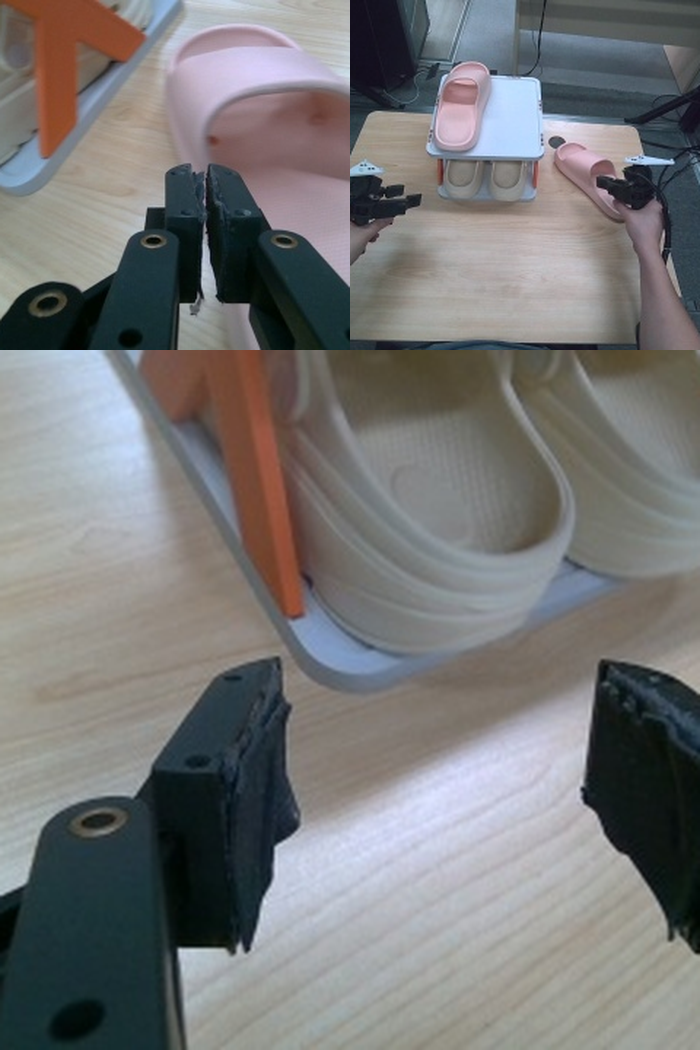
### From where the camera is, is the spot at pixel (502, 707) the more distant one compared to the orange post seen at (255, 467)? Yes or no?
yes

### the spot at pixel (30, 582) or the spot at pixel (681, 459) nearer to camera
The spot at pixel (30, 582).

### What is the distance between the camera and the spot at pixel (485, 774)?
That's 22.0 cm.

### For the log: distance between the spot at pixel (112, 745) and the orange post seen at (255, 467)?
Somewhere around 9.8 cm.

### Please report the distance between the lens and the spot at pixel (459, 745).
Roughly 22.4 cm.

